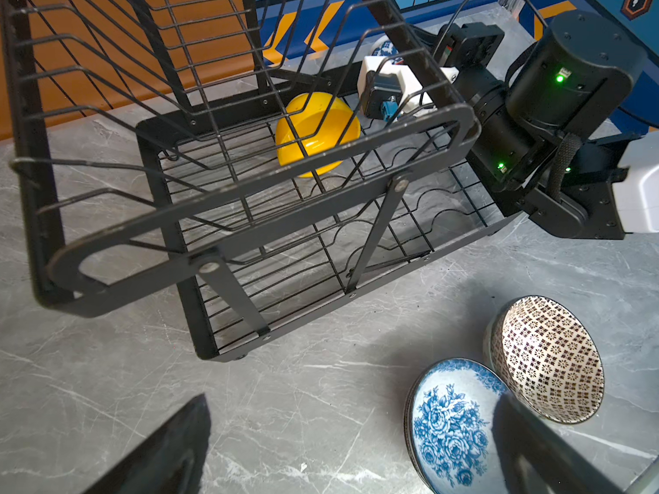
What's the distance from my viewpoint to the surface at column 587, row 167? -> 0.227 metres
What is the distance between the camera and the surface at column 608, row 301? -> 0.377 metres
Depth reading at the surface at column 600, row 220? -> 0.230 metres
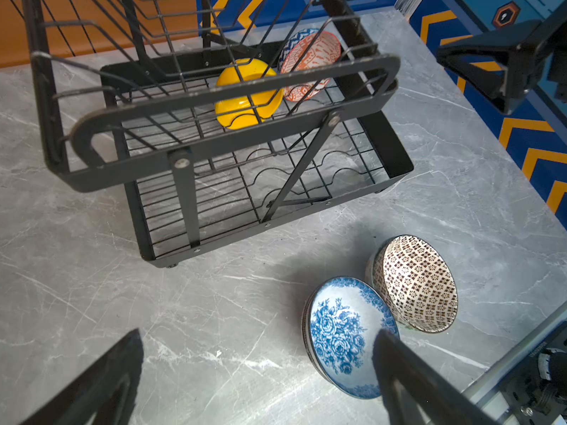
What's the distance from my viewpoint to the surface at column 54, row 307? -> 0.271 metres
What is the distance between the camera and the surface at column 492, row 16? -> 0.576 metres
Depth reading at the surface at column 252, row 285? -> 0.344 metres
